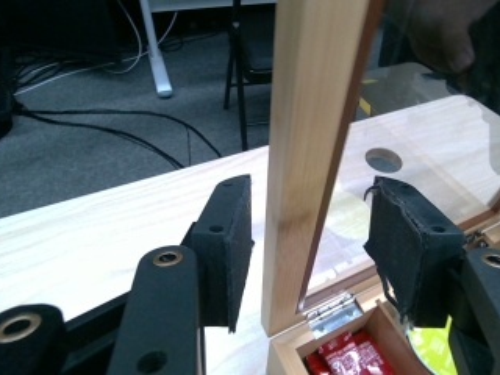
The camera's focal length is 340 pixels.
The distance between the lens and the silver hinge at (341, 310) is 9.1 in.
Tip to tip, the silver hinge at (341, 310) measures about 1.4 in.
